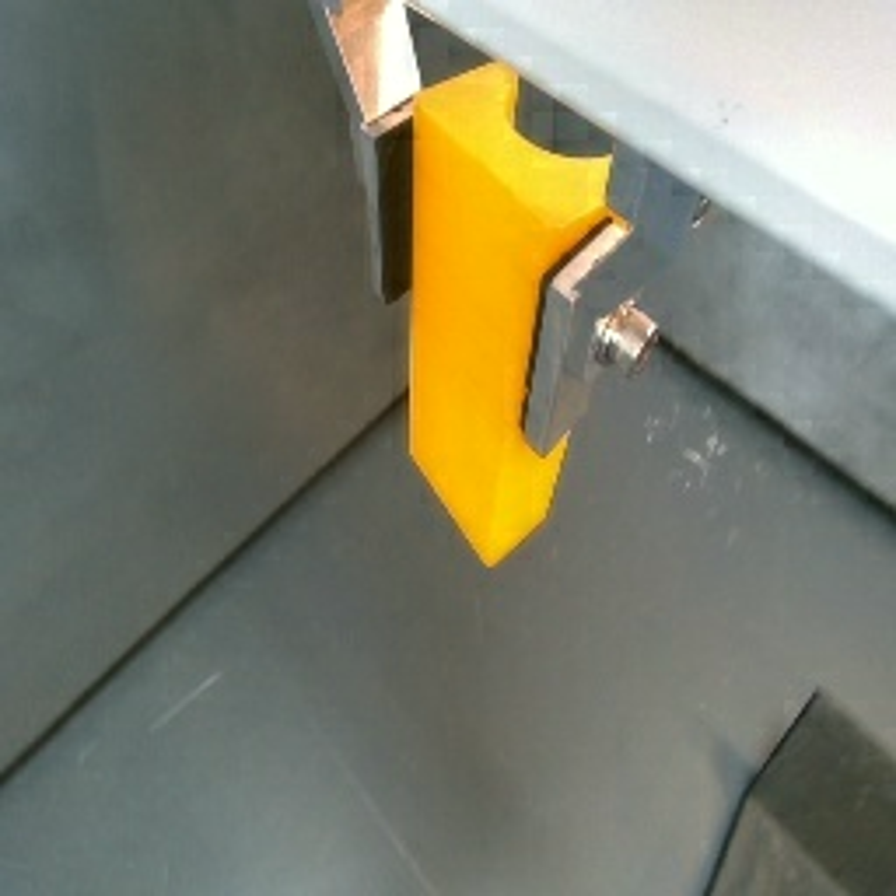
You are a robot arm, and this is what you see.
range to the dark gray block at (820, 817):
199 mm
